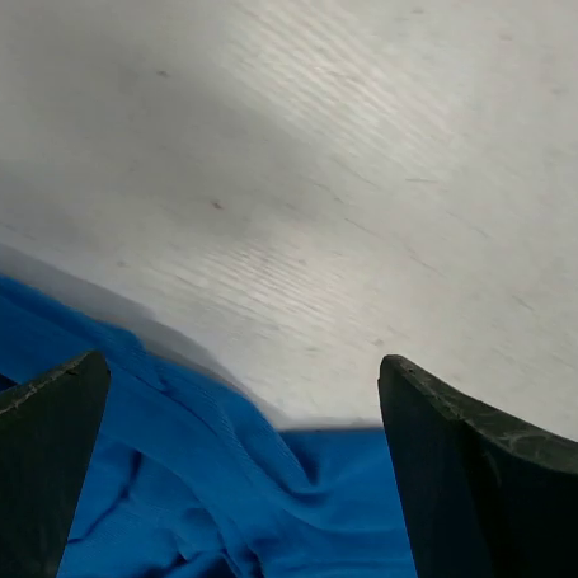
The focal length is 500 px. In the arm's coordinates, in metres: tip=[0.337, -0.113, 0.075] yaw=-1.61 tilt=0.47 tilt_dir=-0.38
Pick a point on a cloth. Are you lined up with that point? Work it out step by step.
Cloth: pixel (210, 508)
Spot straight below the gripper: (222, 289)
Error right in the image ≈ -0.011 m
Error up in the image ≈ -0.109 m
Image right, in the arm's axes = (cos(yaw), sin(yaw)) = (cos(-1.61), sin(-1.61)) = (-0.039, -0.999)
Image up, in the arm's axes = (-sin(yaw), cos(yaw)) = (0.999, -0.039)
Move = error right × image right + error up × image up = -0.011 × (-0.039, -0.999) + (-0.109) × (0.999, -0.039) = (-0.108, 0.015) m
New position = tip + move = (0.337, -0.113) + (-0.108, 0.015) = (0.229, -0.098) m
Length of the move = √((-0.108)² + 0.015²) = 0.109 m
Lined up (within 0.02 m)? 0.109 ≥ 0.02, so no
